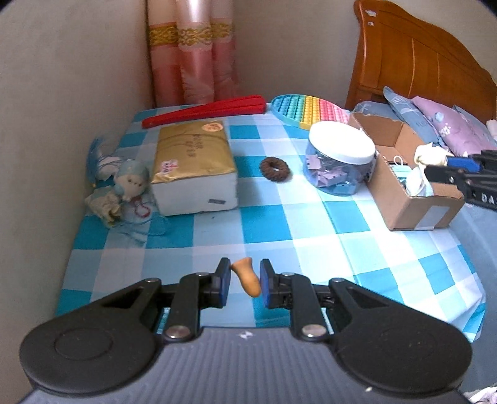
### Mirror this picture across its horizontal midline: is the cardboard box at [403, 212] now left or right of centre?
Right

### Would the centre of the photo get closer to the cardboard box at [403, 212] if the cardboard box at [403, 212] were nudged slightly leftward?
Yes

